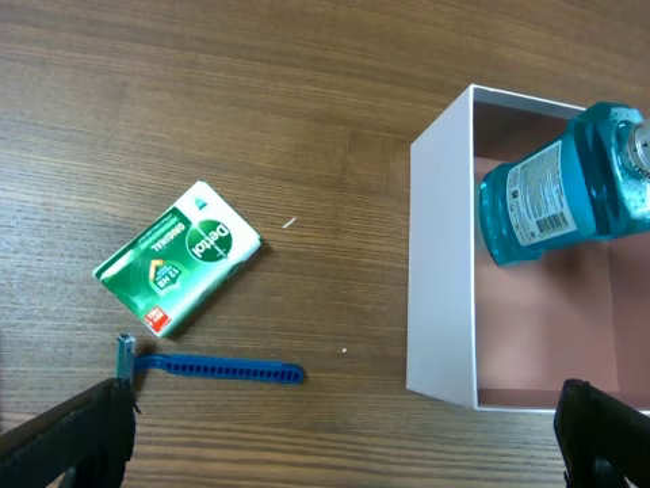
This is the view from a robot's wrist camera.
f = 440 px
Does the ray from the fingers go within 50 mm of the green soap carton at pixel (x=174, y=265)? no
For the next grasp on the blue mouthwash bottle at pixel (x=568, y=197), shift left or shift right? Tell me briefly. Should be right.
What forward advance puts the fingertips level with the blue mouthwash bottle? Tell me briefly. Approx. 176 mm.
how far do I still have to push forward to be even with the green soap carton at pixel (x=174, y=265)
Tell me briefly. 162 mm.
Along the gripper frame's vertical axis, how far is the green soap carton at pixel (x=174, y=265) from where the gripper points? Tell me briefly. You'd move 55 mm down.
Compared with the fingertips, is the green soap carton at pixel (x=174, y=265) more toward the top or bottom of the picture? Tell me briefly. The green soap carton at pixel (x=174, y=265) is nearer the top of the picture than the fingertips.
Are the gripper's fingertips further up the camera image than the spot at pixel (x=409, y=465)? Yes.
